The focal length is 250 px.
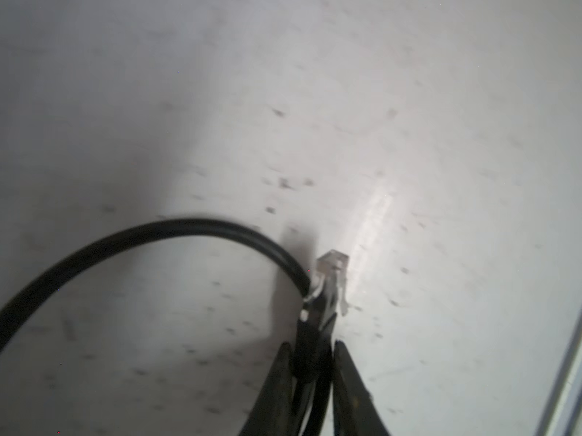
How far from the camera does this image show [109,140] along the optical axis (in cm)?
8.9

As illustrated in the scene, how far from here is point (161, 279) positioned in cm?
9.3

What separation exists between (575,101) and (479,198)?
7.0 centimetres

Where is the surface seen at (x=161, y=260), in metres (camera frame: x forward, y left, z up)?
(0.093, 0.046, -0.014)

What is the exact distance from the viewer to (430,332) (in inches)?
4.12

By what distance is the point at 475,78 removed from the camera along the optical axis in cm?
10.2

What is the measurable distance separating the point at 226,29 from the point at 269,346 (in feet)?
0.369

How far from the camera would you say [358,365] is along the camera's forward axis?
0.102 metres

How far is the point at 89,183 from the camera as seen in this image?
89 mm

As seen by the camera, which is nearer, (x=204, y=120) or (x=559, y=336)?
(x=204, y=120)

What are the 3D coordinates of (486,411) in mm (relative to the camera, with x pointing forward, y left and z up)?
(109, -91, -85)

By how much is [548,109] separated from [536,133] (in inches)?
0.50

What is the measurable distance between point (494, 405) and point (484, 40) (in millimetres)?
157

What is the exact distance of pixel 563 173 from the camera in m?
0.108

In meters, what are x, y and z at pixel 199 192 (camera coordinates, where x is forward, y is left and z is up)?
(0.093, 0.033, 0.009)

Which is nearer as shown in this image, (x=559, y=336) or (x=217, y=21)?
(x=217, y=21)

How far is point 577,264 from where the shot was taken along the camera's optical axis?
0.112 metres

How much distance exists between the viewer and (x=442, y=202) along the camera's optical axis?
103 mm

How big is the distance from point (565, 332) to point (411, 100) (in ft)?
0.434

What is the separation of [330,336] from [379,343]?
0.027 metres
